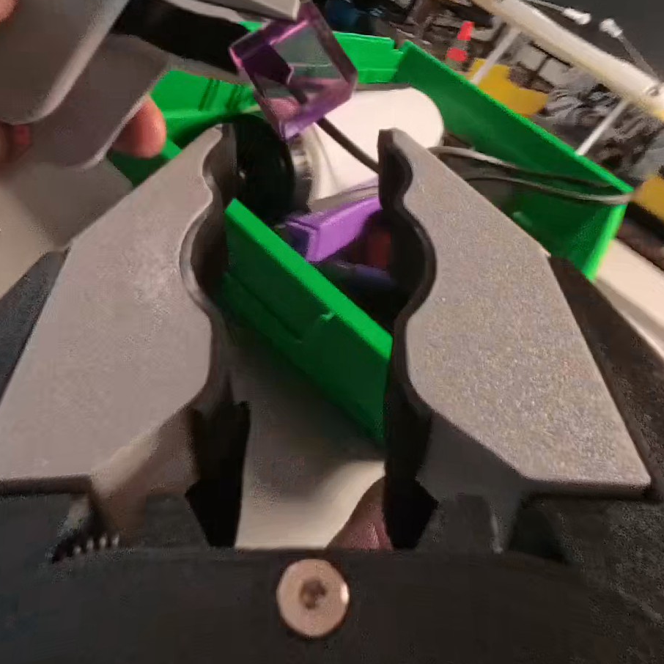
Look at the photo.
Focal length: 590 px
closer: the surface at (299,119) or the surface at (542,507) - The surface at (542,507).
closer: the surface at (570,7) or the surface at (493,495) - The surface at (493,495).
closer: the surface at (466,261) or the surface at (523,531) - The surface at (523,531).
